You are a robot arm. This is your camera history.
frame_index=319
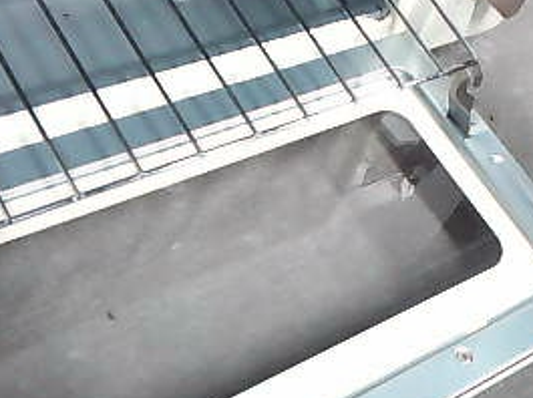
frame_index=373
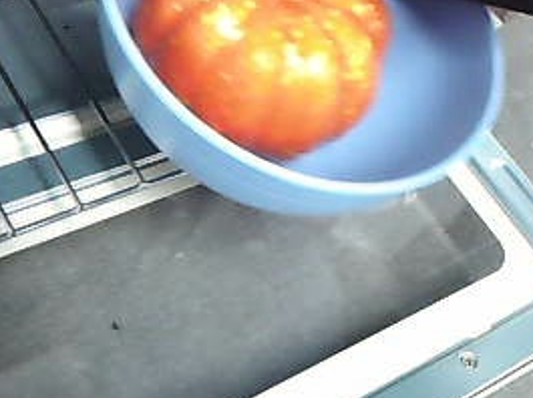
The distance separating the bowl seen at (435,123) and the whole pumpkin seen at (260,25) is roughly 7.8 cm.
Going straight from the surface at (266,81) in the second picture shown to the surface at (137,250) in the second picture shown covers 12.0 cm.
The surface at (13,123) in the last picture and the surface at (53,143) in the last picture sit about 1.9 cm from each other.
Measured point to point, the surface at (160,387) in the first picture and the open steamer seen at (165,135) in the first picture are 10.1 cm apart.
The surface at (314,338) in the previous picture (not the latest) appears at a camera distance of 38.4 cm.
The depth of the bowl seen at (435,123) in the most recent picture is 33.6 cm.
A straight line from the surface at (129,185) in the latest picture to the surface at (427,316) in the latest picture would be 12.8 cm long.
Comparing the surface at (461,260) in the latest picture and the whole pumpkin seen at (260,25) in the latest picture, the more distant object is the surface at (461,260) in the latest picture.
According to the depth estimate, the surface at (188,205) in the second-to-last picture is 40.7 cm from the camera.
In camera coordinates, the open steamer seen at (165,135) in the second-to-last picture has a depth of 37.7 cm.
